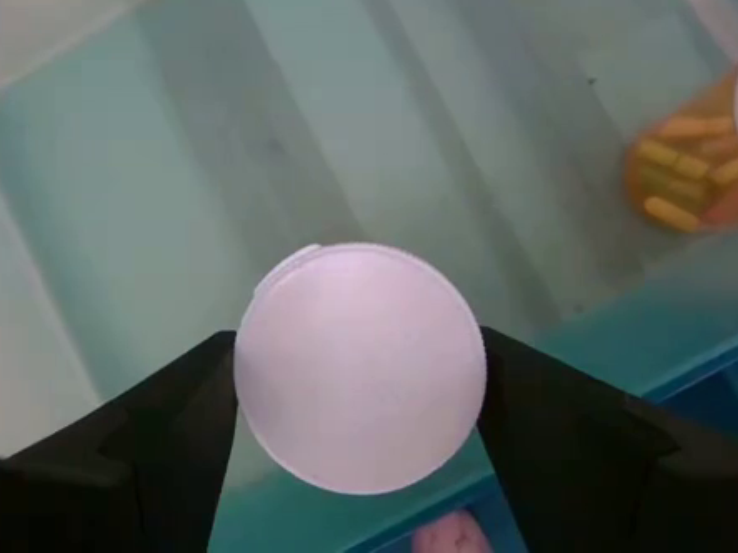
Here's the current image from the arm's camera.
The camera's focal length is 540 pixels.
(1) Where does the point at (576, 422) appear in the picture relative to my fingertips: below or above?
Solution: below
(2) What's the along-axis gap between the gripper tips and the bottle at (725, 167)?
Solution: 2.3 centimetres
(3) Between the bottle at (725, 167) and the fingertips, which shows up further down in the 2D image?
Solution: the fingertips
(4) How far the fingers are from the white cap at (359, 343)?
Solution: 1.8 centimetres
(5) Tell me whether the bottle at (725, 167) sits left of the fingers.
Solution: nope
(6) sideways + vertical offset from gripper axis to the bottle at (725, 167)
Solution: right: 8.5 centimetres, up: 3.4 centimetres
